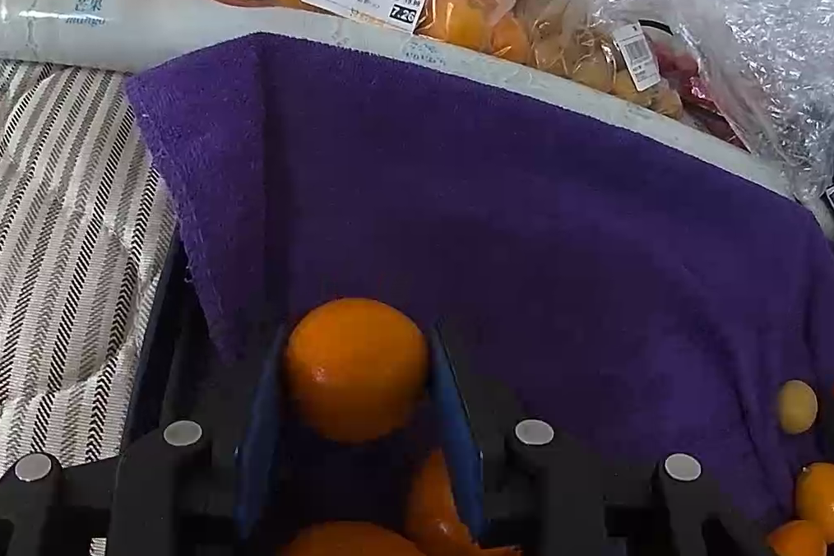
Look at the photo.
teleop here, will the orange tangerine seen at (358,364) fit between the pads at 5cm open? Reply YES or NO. YES
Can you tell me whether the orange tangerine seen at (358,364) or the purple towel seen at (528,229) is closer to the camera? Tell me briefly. The orange tangerine sits closer.
